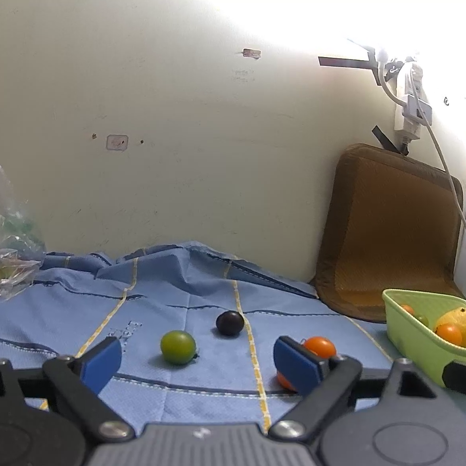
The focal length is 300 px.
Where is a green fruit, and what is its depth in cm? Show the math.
Position in the image: (177, 344)
Opposite edges: (160, 347), (196, 347)
Apparent size = 196 − 160 = 36 px
Actual size ≈ 3.1 cm
Depth = focal length × actual size ÷ apparent size = 300 × 3.1 ÷ 36 = 25.8 cm
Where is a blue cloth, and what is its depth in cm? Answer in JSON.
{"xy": [146, 305], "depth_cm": 36.7}
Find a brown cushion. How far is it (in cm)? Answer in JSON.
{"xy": [393, 221], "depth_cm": 45.5}
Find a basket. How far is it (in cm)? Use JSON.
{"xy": [415, 340], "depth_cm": 23.8}
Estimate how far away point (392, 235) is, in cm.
46.5
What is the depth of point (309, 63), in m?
0.388
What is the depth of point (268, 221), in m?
0.474
